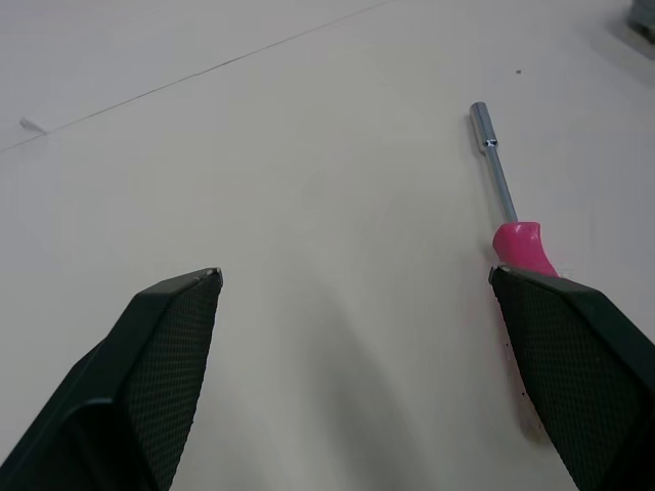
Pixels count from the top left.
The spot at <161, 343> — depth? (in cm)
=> 6.6 centimeters
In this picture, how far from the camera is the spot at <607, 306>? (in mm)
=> 68 millimeters
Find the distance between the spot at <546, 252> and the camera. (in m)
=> 0.161 meters
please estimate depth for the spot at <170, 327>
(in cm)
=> 7.0 centimeters
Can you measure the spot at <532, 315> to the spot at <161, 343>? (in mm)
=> 71 millimeters
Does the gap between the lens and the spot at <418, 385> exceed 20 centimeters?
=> No
